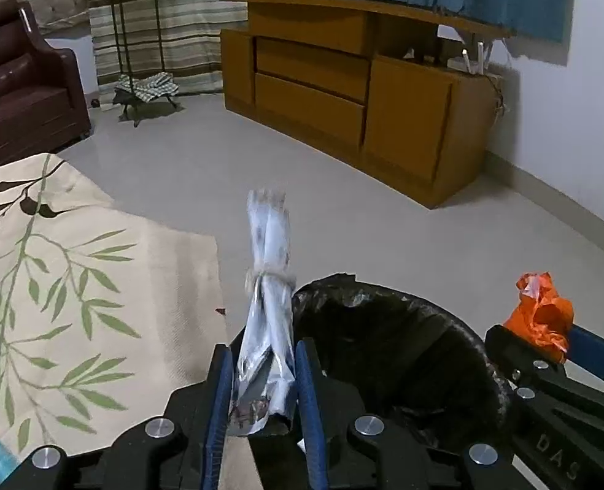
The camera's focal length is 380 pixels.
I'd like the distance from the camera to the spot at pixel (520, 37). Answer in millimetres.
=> 1183
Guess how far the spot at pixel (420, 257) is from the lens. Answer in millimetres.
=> 1119
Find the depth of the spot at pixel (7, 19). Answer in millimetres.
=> 1439
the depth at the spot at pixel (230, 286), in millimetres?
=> 998
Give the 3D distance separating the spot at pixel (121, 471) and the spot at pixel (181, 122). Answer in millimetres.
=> 2076
